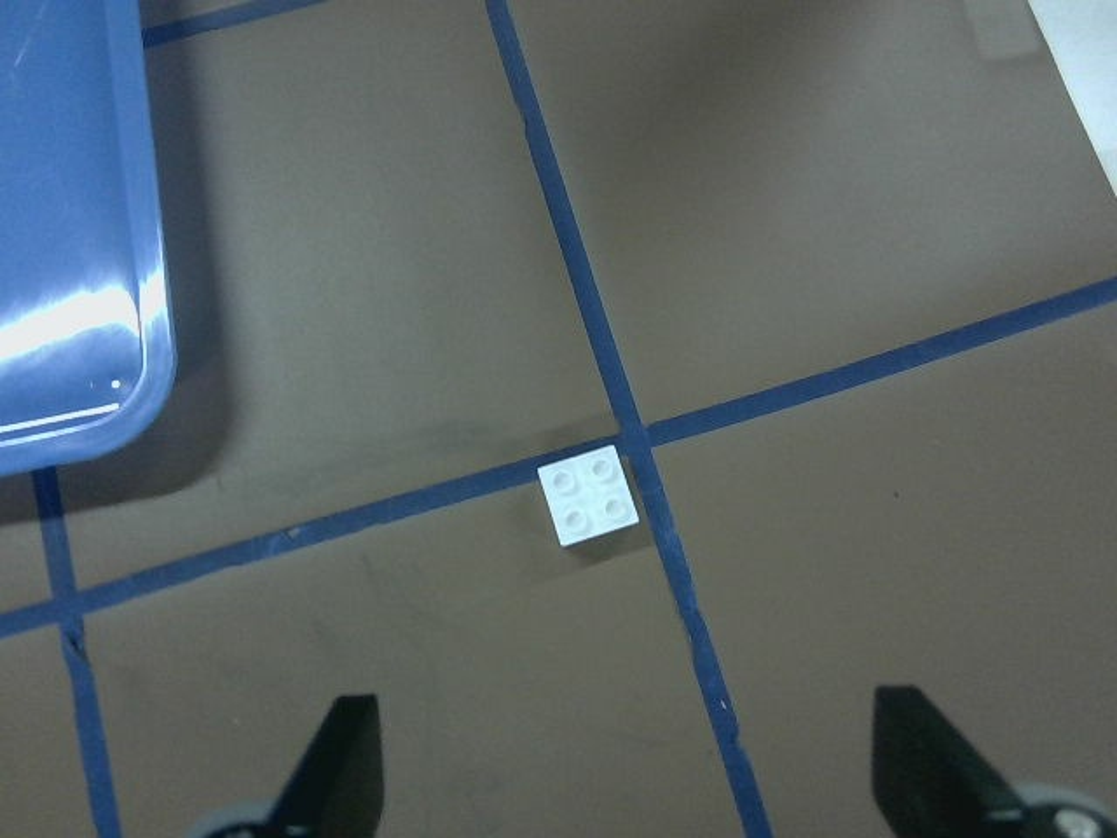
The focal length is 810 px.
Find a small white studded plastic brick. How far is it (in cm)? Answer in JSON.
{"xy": [587, 493], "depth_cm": 31.2}
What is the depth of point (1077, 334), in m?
0.34
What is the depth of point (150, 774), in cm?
31.2
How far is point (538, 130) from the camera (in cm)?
36.3
